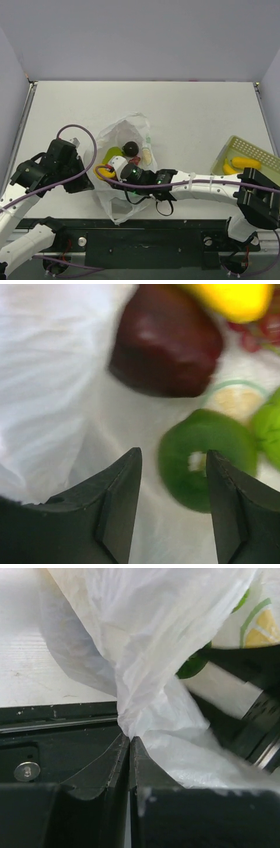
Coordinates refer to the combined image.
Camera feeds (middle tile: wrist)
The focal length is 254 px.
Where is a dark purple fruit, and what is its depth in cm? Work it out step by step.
Location: (166, 339)
Endpoints: (119, 324), (217, 361)
Size in pixels = sqrt((217 - 119)^2 + (361 - 324)^2) = 105 px
Physical size: about 6.4 cm
Distance = focal length * physical size / size in pixels = 254 * 6.4 / 105 = 15.5 cm
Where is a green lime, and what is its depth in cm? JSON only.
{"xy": [201, 458], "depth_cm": 16.5}
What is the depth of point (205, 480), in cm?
16.5
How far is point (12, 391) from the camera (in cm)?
22.7
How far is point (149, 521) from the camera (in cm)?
23.2
